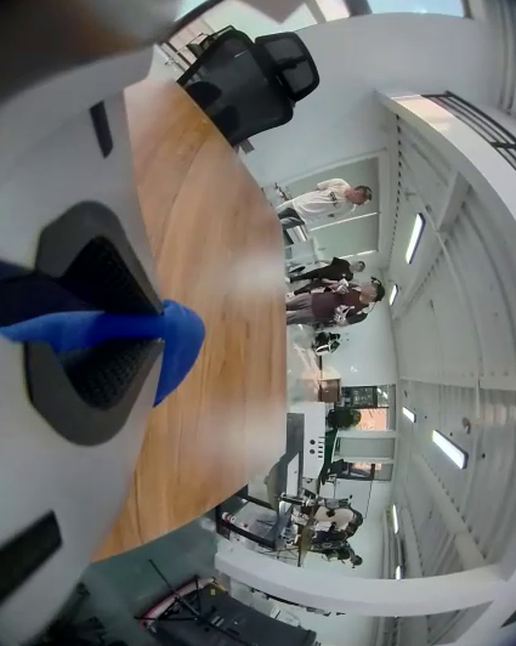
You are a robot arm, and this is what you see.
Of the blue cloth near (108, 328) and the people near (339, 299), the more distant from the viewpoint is the people.
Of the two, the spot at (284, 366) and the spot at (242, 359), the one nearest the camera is the spot at (242, 359).
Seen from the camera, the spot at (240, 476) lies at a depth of 33.5 centimeters.
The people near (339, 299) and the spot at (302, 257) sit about 250.7 centimeters from each other.
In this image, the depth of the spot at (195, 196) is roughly 33.0 centimeters.
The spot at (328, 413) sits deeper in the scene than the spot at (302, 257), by 120.1 centimeters.
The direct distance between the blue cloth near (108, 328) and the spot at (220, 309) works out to 27.9 centimeters.
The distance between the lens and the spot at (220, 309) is 36.7 centimeters.
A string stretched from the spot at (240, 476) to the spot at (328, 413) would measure 636.0 centimeters.
